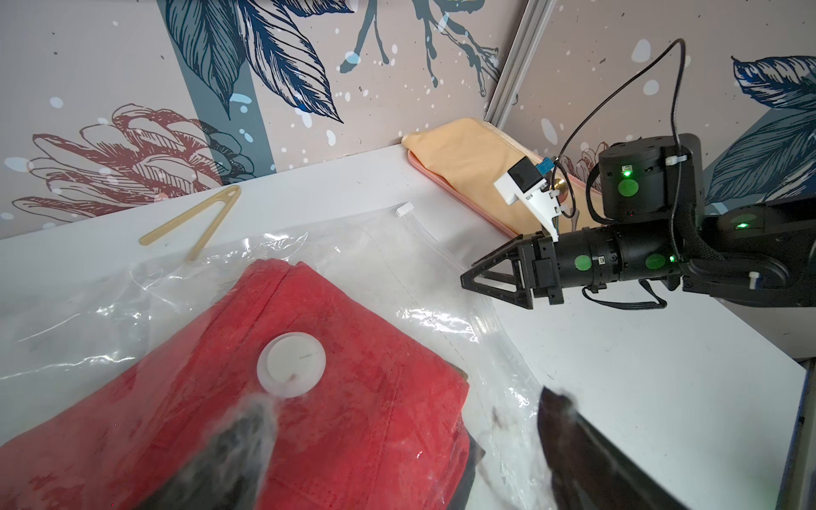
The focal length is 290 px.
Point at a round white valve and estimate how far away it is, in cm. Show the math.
Position in the image: (292, 363)
Opposite edges: (271, 341), (311, 389)
Size in pixels = sqrt((311 - 271)^2 + (389 - 341)^2) = 62 px
True size: about 5.1 cm
Distance = focal length * true size / size in pixels = 290 * 5.1 / 62 = 23.9 cm
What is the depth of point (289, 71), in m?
0.449
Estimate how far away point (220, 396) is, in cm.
21.8
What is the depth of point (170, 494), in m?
0.061
